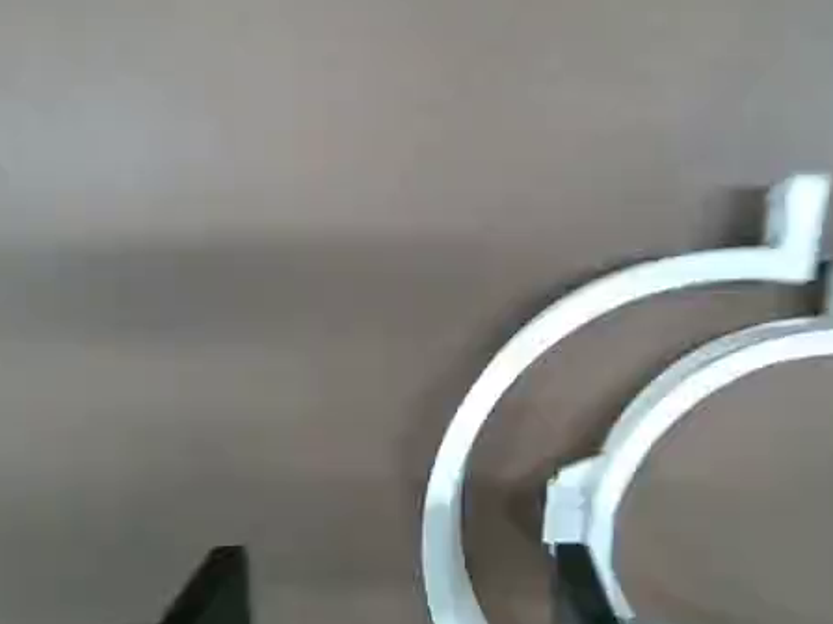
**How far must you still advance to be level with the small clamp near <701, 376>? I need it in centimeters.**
2.6 centimeters.

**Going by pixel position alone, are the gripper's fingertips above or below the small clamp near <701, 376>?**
Below.

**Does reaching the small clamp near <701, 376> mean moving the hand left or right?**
Right.

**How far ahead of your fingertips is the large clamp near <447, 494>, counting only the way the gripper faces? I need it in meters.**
0.038 meters.

